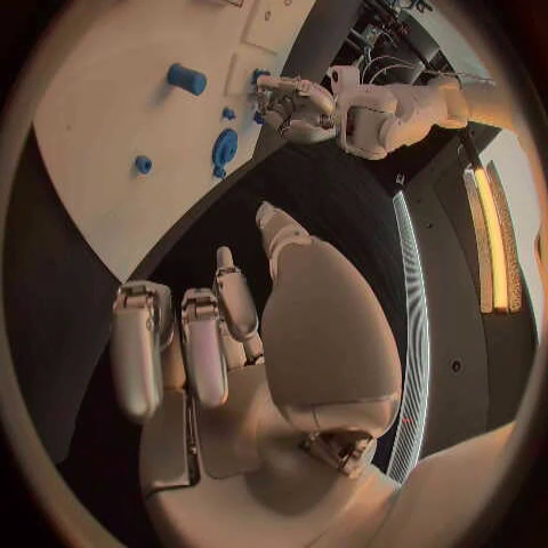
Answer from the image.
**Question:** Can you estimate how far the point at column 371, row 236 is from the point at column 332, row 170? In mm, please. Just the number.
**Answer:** 631

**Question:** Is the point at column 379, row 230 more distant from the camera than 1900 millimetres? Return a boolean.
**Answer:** False

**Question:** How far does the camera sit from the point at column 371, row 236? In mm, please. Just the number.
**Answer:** 1193

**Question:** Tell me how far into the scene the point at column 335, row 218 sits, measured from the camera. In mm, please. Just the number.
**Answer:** 1064

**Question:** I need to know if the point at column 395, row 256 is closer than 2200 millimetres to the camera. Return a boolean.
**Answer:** True

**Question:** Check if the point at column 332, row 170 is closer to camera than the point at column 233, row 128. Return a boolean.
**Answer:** False

